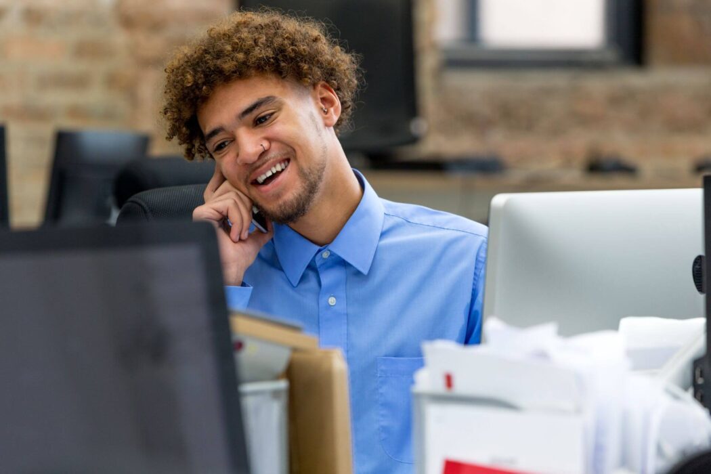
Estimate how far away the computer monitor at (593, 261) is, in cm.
232.8
